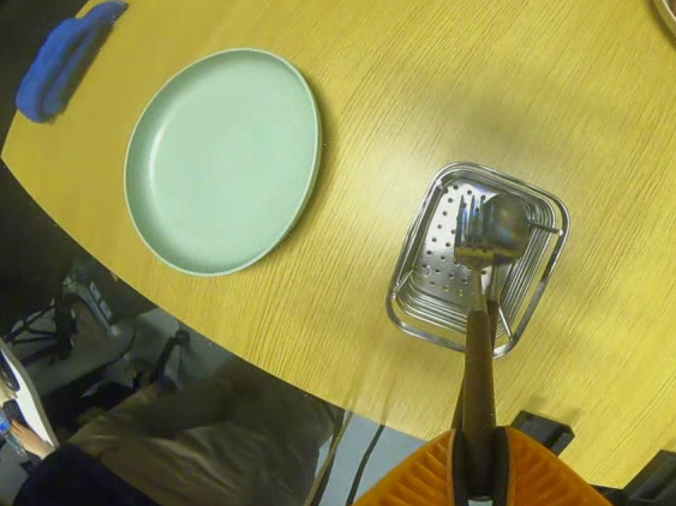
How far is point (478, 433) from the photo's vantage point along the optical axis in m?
0.120

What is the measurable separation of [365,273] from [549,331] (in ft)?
0.523

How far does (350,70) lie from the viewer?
303 mm

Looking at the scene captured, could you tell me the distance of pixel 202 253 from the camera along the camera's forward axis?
0.358 metres

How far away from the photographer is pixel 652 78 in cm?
22.1

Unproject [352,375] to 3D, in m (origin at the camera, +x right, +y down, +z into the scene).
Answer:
(0.008, 0.123, 0.335)

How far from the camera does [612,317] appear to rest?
10.04 inches

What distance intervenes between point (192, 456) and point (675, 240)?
61.3 cm

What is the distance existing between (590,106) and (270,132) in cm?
26.2

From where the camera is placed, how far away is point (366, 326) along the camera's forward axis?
325mm

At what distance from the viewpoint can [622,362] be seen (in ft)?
0.837

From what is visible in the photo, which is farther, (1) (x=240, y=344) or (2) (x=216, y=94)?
(1) (x=240, y=344)

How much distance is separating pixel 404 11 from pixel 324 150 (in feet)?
0.525

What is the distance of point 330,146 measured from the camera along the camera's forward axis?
315 millimetres

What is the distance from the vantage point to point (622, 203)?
244mm

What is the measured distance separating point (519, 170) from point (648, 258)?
13.6 cm

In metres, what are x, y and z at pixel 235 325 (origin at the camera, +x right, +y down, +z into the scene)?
(-0.101, 0.075, 0.366)

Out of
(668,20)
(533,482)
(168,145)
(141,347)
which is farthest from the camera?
(141,347)

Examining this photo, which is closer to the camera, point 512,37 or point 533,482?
point 533,482

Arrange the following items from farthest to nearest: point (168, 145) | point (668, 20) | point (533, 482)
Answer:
point (168, 145) > point (668, 20) > point (533, 482)

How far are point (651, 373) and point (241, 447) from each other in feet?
1.788

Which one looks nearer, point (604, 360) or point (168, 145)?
point (604, 360)

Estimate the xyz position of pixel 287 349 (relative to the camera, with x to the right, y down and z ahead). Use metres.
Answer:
(-0.050, 0.098, 0.352)
